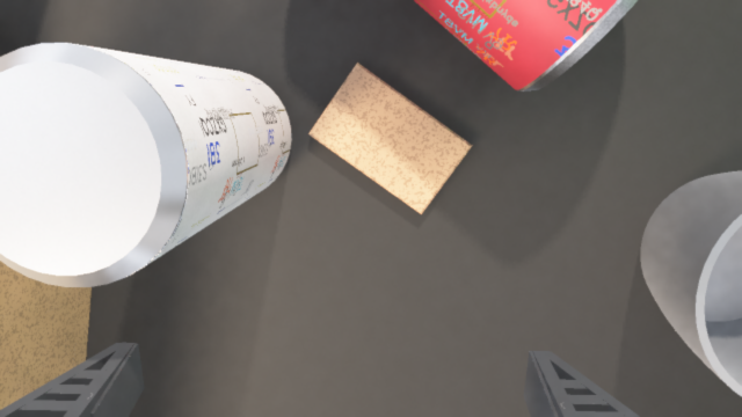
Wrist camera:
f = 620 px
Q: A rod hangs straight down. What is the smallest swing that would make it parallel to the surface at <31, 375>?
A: 0 degrees.
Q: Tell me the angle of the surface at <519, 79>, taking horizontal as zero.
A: 74 degrees.
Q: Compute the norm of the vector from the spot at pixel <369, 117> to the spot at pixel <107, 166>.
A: 136 mm.
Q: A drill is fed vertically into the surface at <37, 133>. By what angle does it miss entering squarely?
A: 0 degrees.
